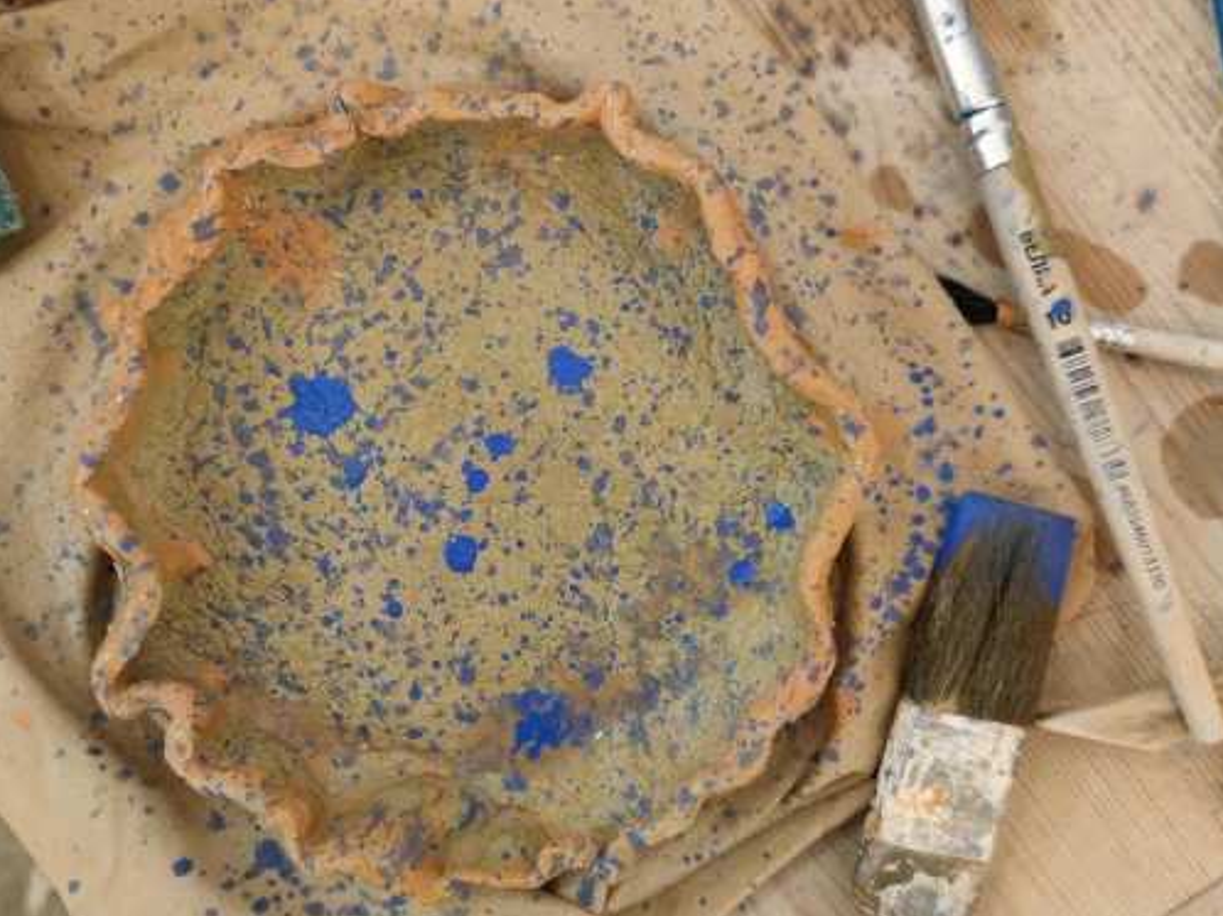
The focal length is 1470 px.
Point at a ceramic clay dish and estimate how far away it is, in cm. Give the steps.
Pixel: (470, 489)
Endpoints: (396, 92), (529, 887)
Span in the image = √((529 - 396)² + (887 - 92)²) = 806 px
Physical span ≈ 20.9 cm
Depth = focal length × physical span / span in the image = 1470 × 20.9 / 806 = 38.1 cm
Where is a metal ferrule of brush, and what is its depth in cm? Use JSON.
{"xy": [934, 814], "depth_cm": 35.8}
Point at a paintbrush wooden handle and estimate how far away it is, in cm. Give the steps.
Pixel: (1096, 426)
Endpoints: (1003, 165), (1214, 740)
Span in the image = √((1214 - 1003)² + (740 - 165)²) = 612 px
Physical span ≈ 14.7 cm
Depth = focal length × physical span / span in the image = 1470 × 14.7 / 612 = 35.3 cm
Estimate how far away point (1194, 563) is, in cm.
37.4
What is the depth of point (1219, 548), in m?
0.37
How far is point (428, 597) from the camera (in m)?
0.39
